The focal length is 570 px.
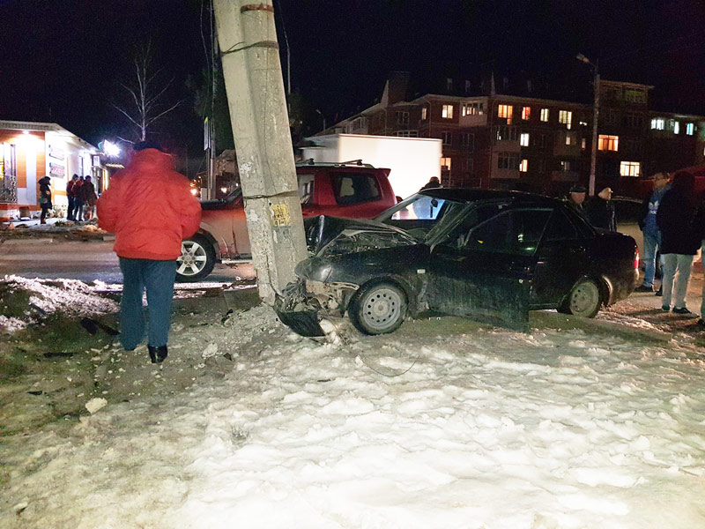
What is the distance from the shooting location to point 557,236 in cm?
697

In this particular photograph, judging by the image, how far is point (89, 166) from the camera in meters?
35.8

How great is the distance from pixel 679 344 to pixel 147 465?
5681 mm

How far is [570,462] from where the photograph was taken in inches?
131

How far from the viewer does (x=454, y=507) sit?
2811mm

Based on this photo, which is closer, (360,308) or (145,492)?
(145,492)

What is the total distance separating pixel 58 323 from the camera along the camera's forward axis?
6234mm

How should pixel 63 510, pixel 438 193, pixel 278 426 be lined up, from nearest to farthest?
pixel 63 510, pixel 278 426, pixel 438 193

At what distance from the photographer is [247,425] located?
3.75 meters

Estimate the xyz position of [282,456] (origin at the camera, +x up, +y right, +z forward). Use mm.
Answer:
(-1105, -404, 3307)

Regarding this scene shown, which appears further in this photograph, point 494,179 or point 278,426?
point 494,179

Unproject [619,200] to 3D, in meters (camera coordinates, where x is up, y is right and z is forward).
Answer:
(1.25, 5.23, 11.21)

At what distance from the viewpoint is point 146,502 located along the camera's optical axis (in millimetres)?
2826

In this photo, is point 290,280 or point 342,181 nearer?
point 290,280

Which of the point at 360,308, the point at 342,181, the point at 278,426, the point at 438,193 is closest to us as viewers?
the point at 278,426

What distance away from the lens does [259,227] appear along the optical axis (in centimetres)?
636

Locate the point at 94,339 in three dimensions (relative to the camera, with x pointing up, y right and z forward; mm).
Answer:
(-761, -2633, 5859)

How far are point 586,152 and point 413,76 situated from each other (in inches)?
795

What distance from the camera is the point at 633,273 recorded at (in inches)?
298

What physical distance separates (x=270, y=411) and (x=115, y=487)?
4.02ft

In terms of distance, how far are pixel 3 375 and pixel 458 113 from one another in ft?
192

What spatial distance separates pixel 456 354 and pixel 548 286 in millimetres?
1928

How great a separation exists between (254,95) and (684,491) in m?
5.03
